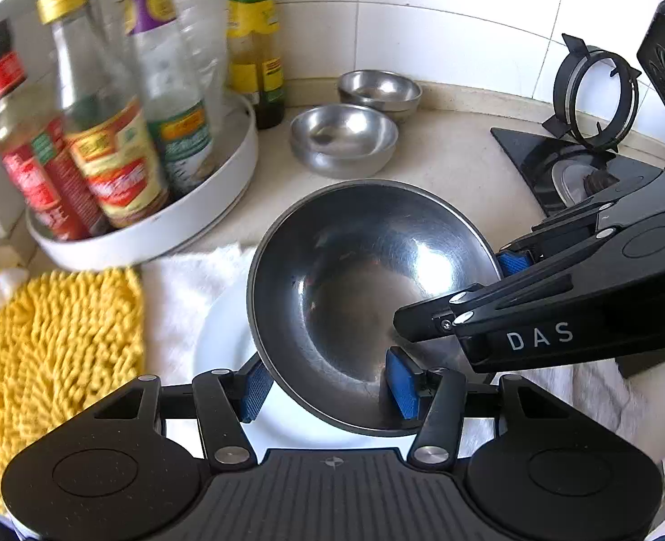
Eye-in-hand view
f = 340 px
Of the big steel bowl at (x=371, y=297) and the white bottle tray at (x=154, y=229), the lower depth value goes to the big steel bowl.
The estimated depth of the spot at (x=183, y=194) from the camera is twenty-nine centimetres.
Between the spot at (x=335, y=119) and the yellow mat at (x=59, y=360), the one that lies farther from the camera is the spot at (x=335, y=119).
